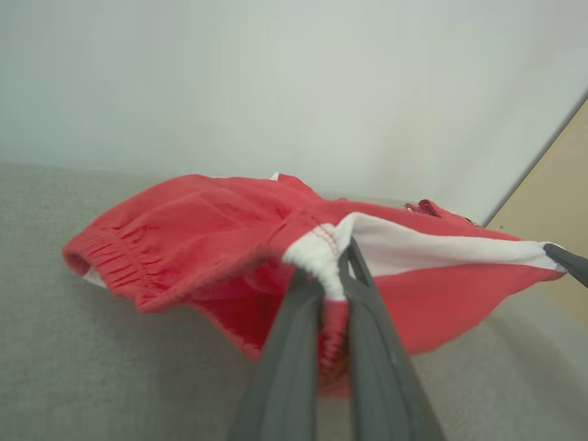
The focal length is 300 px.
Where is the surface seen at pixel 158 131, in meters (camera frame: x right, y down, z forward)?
(-0.194, -0.129, 0.439)

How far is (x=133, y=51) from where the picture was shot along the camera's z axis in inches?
14.60

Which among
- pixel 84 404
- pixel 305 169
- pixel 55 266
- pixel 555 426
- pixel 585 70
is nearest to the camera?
pixel 84 404

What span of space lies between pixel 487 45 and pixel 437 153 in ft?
0.87

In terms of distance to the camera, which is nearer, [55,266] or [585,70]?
[55,266]

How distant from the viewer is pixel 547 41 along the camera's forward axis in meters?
0.65

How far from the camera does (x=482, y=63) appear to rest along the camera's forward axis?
0.64m

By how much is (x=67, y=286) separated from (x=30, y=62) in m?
0.31

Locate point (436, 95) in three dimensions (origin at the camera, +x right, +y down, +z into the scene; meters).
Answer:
(0.324, -0.286, 0.644)

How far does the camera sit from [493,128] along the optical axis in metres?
0.78

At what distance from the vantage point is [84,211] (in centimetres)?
25.4

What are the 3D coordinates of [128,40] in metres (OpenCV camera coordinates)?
(-0.200, -0.219, 0.363)

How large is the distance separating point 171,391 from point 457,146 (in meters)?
0.85

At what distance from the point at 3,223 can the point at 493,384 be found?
40.2cm

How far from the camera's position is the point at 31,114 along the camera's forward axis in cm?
36.3

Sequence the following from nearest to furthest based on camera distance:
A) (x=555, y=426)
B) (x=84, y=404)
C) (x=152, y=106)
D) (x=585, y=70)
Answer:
(x=84, y=404) → (x=555, y=426) → (x=152, y=106) → (x=585, y=70)

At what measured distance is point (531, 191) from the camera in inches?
35.49

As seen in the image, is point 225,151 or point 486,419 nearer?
point 486,419

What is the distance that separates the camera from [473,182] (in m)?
0.92

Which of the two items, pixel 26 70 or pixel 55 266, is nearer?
pixel 55 266

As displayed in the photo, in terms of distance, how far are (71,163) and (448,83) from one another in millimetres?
724

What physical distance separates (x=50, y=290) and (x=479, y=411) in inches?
12.00

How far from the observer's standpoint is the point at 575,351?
1.163 ft
